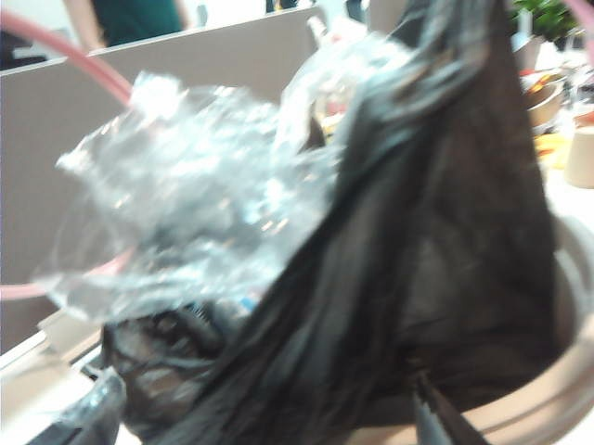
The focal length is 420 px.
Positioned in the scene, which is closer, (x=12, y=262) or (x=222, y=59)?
(x=12, y=262)

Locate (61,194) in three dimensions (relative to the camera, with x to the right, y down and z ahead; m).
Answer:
(-0.317, -0.039, 0.552)

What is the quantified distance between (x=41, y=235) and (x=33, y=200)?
0.046 meters

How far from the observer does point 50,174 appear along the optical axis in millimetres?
536

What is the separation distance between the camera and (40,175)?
1.729ft

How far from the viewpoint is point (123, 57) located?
22.95 inches

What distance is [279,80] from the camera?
0.855 meters

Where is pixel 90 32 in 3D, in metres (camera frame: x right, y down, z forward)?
(-0.704, -0.628, 1.390)

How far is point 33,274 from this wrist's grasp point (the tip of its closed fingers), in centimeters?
56.4

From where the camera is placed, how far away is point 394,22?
118.5 cm

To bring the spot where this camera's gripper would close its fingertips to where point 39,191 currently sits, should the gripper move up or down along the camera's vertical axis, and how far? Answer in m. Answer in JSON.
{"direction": "up", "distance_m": 0.078}

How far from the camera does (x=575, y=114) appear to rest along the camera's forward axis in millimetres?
938

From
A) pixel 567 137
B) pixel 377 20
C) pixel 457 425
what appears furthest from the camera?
pixel 377 20

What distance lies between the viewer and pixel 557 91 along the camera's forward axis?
2.799ft

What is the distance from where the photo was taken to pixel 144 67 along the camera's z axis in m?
0.611

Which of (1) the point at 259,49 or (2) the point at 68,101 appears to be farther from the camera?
(1) the point at 259,49

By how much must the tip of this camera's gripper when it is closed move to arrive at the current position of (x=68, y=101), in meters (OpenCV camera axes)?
(-0.290, -0.193, 0.440)

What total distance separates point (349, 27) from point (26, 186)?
70.4 centimetres

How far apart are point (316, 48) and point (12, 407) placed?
83.2 cm

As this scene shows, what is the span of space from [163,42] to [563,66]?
98.6 centimetres

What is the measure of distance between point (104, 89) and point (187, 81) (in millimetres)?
141

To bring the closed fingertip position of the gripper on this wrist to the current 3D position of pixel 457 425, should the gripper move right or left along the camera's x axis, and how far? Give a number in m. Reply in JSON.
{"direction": "right", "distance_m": 0.038}

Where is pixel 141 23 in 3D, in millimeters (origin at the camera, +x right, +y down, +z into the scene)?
(-539, -662, 1398)

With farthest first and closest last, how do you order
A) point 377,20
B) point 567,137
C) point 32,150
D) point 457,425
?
point 377,20 → point 567,137 → point 32,150 → point 457,425

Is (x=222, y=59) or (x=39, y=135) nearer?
(x=39, y=135)

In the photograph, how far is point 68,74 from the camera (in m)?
0.528

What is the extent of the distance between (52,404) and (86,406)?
0.517 meters
